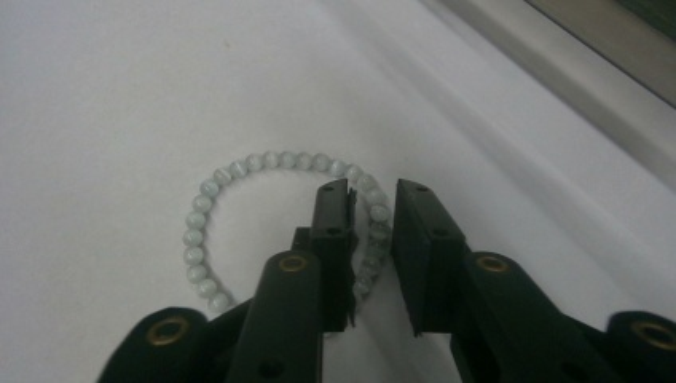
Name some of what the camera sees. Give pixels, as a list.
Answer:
- pale beaded bracelet (209, 198)

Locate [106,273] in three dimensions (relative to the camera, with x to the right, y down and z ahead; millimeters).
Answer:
(-73, 26, 109)

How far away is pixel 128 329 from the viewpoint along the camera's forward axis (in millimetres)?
103

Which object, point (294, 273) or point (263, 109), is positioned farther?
point (263, 109)

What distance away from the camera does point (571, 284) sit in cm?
10.6

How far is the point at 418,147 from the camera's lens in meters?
0.123

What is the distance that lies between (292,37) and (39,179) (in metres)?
0.107

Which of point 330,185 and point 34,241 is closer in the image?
point 330,185

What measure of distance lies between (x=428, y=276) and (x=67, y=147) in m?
0.133

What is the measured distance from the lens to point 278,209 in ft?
0.379

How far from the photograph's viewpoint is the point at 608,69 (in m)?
0.135

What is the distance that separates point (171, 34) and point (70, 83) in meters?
0.043

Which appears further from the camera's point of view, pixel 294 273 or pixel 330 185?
pixel 330 185

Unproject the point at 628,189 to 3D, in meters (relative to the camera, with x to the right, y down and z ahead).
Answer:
(0.099, -0.001, 0.117)

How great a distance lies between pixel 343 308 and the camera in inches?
3.08

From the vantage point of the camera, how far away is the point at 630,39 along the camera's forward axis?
0.140 metres

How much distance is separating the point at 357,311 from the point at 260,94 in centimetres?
8.6

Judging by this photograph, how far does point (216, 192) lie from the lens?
118mm
